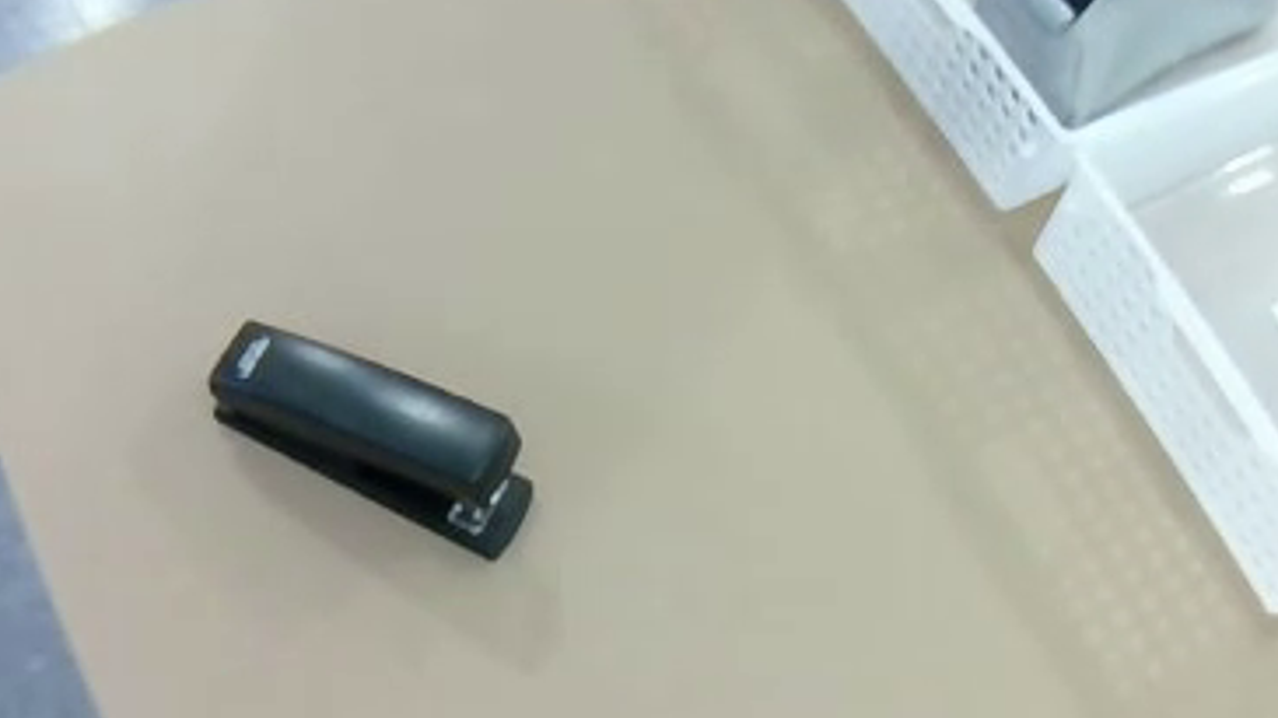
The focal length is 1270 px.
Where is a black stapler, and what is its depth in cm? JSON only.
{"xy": [432, 453], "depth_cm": 40.4}
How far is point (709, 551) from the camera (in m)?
0.471
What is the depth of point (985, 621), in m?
0.479
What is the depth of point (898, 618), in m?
0.473
